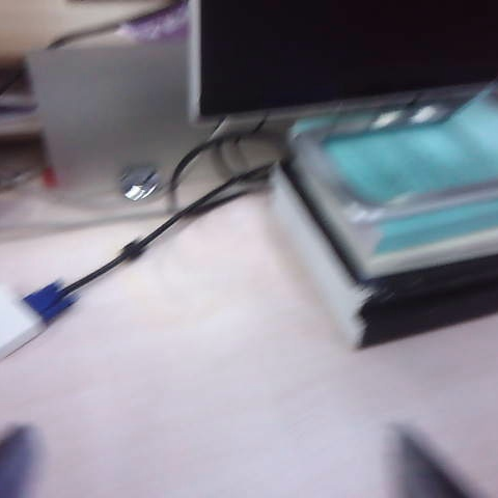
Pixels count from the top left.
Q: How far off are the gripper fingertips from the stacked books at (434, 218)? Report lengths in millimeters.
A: approx 354 mm
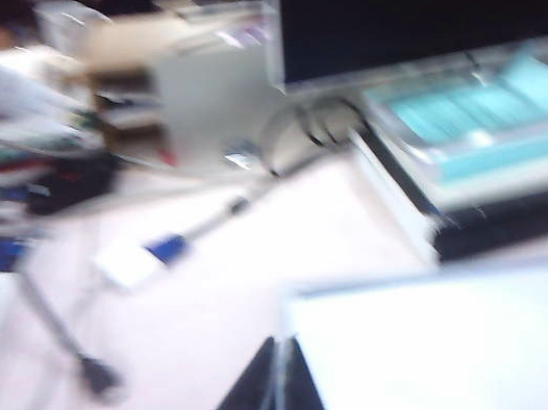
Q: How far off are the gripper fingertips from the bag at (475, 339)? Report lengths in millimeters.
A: approx 346 mm
